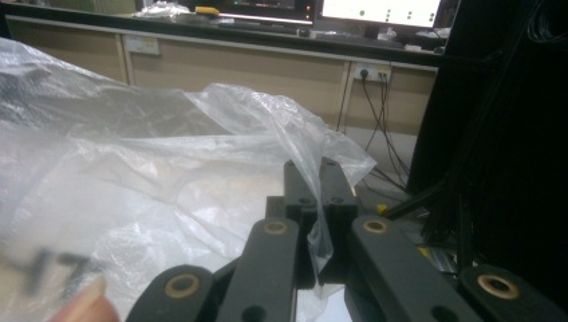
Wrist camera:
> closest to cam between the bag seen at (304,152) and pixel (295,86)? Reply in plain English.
Out of the bag seen at (304,152) and pixel (295,86), closest to the camera is the bag seen at (304,152).
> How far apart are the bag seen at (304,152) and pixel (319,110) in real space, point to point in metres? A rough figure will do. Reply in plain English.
The segment joining the bag seen at (304,152) and pixel (319,110) has a length of 1.5 m.
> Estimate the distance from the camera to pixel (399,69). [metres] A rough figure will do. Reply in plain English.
The distance from the camera to pixel (399,69) comes out to 1.4 m.
